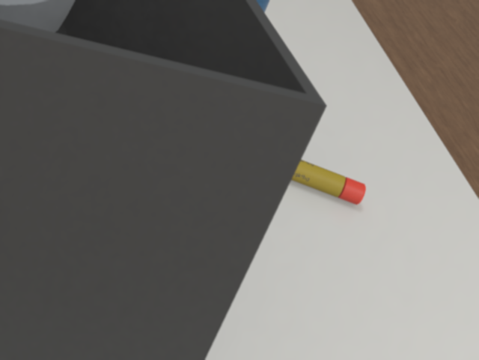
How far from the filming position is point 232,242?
0.979 feet

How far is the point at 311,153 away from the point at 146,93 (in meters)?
0.29

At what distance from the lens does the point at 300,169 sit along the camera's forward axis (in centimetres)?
50.4

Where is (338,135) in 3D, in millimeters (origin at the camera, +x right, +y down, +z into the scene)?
(59, -26, 585)

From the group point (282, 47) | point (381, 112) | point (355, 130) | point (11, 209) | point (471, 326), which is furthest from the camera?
point (381, 112)

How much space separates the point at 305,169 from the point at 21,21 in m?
0.22

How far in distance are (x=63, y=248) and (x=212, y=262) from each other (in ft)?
0.15

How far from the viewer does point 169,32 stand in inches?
15.61

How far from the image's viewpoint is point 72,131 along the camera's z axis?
262mm

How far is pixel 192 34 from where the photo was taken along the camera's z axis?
14.66 inches

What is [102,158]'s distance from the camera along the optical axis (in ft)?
0.88

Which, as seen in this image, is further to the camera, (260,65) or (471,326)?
(471,326)

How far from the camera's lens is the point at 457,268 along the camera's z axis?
0.50 metres

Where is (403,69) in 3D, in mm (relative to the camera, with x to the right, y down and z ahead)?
(496, -335, 3006)

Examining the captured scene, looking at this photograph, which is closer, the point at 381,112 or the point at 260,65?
the point at 260,65

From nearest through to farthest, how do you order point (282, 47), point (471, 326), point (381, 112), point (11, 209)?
1. point (11, 209)
2. point (282, 47)
3. point (471, 326)
4. point (381, 112)

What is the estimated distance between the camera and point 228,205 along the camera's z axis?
290mm

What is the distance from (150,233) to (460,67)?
3.08 meters

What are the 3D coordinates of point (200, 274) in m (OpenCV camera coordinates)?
(-0.012, 0.029, 0.302)

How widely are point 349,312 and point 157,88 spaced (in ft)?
0.64

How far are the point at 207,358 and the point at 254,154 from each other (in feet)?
0.36

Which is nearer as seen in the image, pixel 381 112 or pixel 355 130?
pixel 355 130

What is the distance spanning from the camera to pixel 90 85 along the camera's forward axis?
0.841ft
